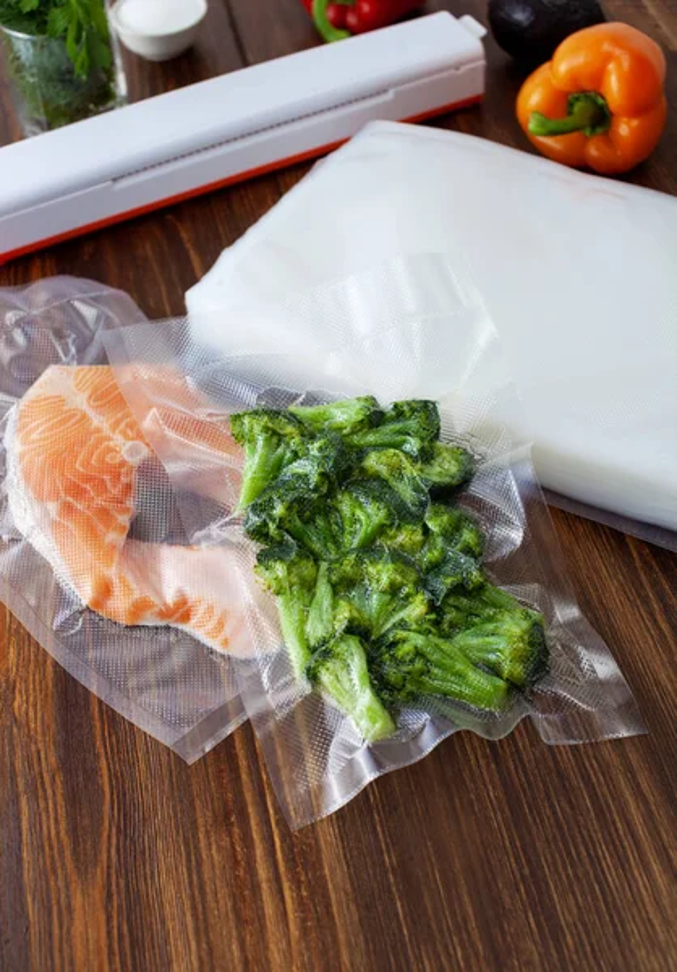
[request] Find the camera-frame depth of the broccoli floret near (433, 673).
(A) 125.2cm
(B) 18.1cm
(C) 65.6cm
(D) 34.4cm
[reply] (C)
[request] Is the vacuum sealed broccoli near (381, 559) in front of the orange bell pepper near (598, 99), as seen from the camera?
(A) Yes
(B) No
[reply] (A)
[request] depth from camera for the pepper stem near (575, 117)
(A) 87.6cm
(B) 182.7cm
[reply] (A)
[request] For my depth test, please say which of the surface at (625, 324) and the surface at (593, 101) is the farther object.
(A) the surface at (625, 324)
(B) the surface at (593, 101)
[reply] (B)
